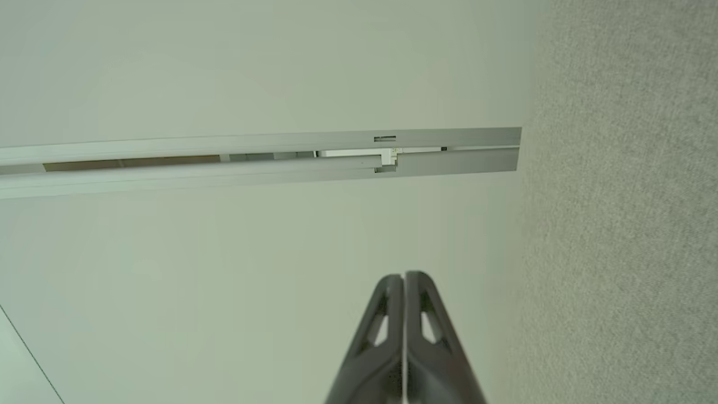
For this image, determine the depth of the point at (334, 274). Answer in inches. 33.7in
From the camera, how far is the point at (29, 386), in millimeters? 1053mm
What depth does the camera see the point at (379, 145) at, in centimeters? 74.1cm
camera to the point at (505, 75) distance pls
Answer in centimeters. 68.5cm
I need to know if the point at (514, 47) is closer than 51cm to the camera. no
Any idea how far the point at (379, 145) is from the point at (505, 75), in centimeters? 22.1cm
